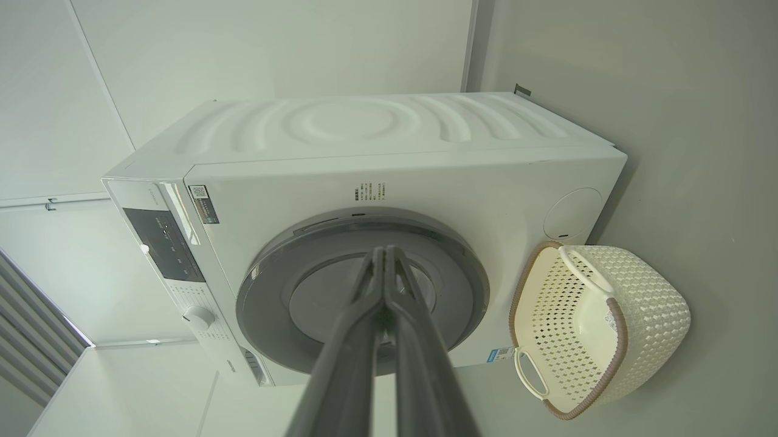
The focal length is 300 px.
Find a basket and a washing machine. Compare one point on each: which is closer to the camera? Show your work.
Basket: at (600, 319), depth ~ 57.5 cm
Washing machine: at (276, 186), depth ~ 41.9 cm
Compare the depths: 41.9 < 57.5
Answer: washing machine
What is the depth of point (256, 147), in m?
0.441
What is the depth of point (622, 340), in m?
0.361
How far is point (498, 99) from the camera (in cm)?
67.5
